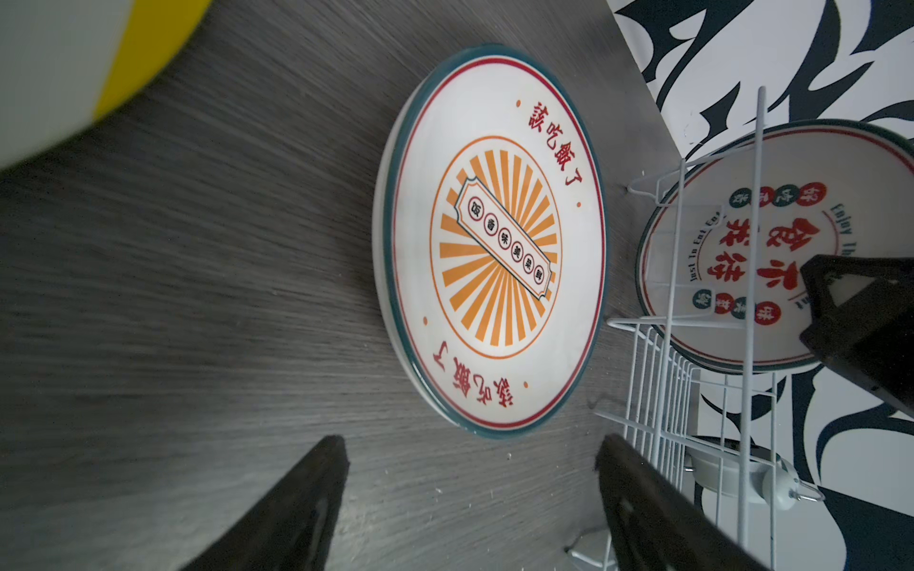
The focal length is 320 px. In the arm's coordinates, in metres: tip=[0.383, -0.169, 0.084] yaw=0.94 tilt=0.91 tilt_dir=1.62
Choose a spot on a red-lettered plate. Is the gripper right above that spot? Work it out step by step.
Red-lettered plate: at (717, 248)
Going straight down, the gripper lands at: (359, 401)
Offset right in the picture ≈ 0.314 m
Offset up in the picture ≈ 0.084 m
Picture right, in the arm's axes = (cos(yaw), sin(yaw)) = (cos(0.94), sin(0.94)) = (0.590, 0.808)
Picture up, in the arm's axes = (-sin(yaw), cos(yaw)) = (-0.808, 0.590)
Move = offset right × picture right + offset up × picture up = 0.314 × (0.590, 0.808) + 0.084 × (-0.808, 0.590) = (0.117, 0.303) m
Goal = tip + move = (0.383, -0.169) + (0.117, 0.303) = (0.500, 0.134) m
Length of the move = √(0.117² + 0.303²) = 0.325 m
Lined up (within 0.02 m)? 0.325 ≥ 0.02, so no
